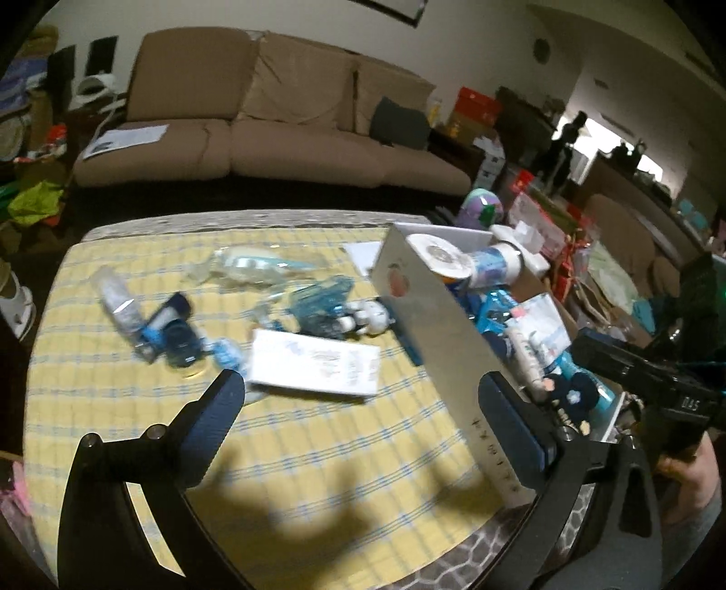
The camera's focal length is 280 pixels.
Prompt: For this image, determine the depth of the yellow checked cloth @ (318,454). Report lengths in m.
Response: Maybe 0.235 metres.

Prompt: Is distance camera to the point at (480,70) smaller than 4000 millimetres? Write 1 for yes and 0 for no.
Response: 1

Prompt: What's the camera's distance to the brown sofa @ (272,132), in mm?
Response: Roughly 960 millimetres from the viewpoint.

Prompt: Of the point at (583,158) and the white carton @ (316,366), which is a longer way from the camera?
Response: The point at (583,158), it's more distant.

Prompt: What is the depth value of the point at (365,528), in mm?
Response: It's about 190 millimetres away.

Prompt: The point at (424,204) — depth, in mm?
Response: That's 1325 millimetres.

